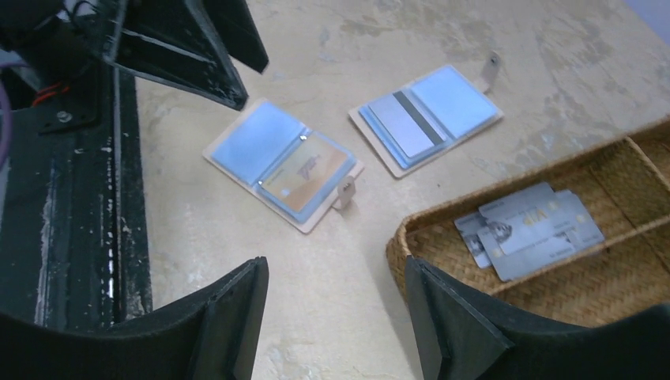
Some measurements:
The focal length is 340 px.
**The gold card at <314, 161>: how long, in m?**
Approximately 0.086 metres.

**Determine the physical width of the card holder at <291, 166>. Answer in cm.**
10.2 centimetres

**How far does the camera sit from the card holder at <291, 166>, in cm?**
Roughly 38.0 centimetres.

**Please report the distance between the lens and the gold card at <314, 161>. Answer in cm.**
About 38.0 centimetres from the camera.

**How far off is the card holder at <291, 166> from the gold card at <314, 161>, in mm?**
That's roughly 26 millimetres.

